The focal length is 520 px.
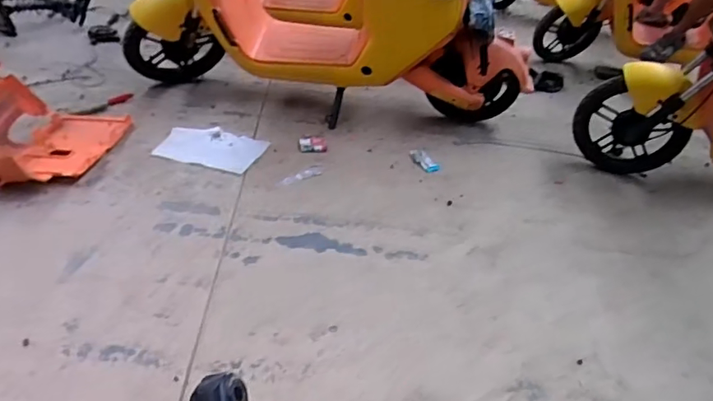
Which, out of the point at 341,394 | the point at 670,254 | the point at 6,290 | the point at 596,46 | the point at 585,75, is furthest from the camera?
the point at 596,46

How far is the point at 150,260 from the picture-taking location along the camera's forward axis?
4.286ft

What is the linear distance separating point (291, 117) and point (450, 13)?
0.698 m

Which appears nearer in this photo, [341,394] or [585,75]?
[341,394]

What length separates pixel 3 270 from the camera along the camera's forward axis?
126.5 centimetres

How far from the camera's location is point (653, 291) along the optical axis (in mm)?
1237

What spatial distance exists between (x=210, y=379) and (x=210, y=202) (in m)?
1.238

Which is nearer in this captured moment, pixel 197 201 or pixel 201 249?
pixel 201 249

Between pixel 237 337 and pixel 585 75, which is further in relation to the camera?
pixel 585 75

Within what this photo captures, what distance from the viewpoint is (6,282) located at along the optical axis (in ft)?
4.033

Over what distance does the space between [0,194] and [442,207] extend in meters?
1.213

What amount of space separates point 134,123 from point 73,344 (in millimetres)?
930

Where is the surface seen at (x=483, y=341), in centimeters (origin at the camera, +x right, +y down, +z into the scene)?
(29.3, 32.2, 116.9)

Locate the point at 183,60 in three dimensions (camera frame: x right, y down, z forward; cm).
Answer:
(-63.3, -51.7, 200.2)

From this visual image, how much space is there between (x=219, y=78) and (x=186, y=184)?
0.755 m

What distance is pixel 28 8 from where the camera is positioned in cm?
242.5

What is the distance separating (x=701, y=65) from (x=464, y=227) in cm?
83.8

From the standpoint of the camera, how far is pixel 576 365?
1144 mm

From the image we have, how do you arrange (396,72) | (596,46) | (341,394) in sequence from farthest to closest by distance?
(596,46), (396,72), (341,394)

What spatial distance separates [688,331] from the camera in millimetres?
1186

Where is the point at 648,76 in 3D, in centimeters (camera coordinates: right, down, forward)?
(83.8, -35.4, 143.5)

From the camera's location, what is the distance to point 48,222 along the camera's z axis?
1.404 metres

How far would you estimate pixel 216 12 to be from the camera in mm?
1722
